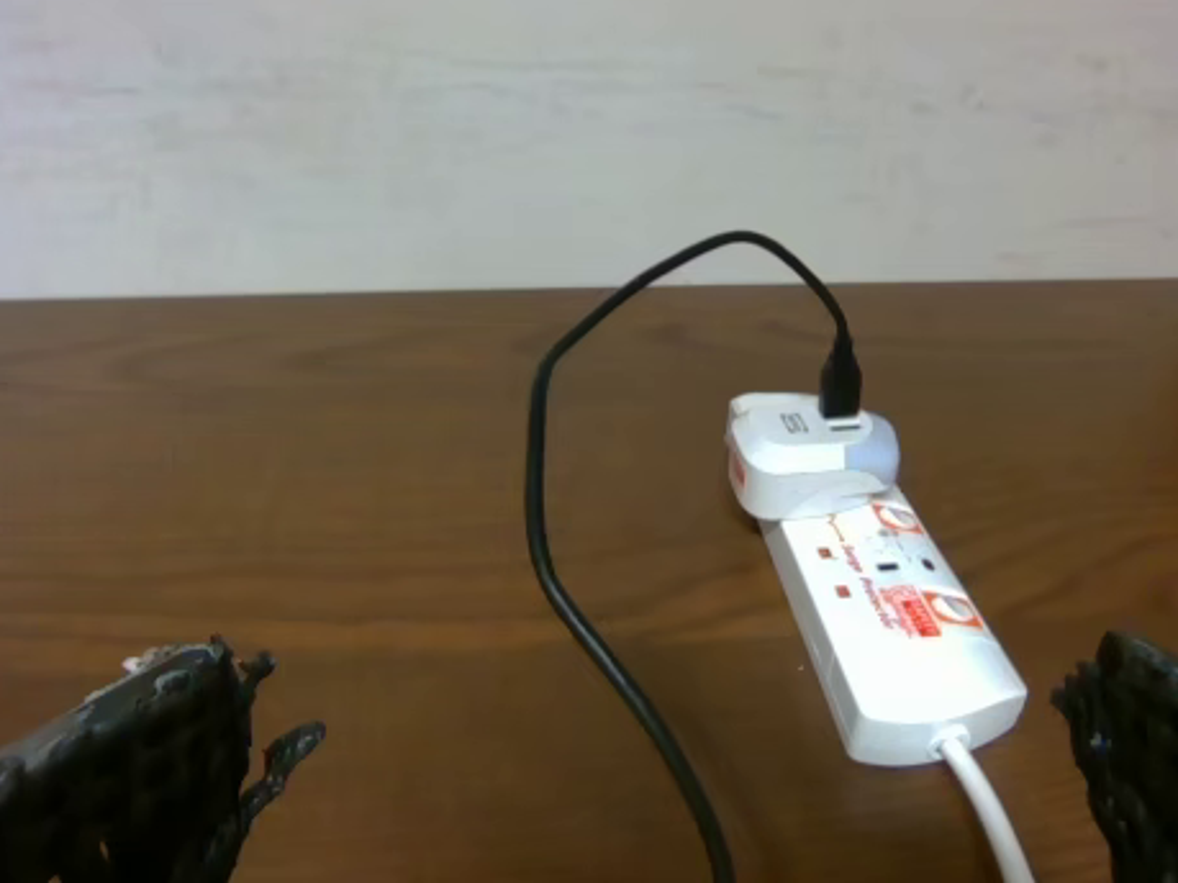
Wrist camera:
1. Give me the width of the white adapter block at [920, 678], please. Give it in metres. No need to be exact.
Approximately 0.06 metres
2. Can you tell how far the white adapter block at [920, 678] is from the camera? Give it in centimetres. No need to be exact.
Approximately 27 centimetres
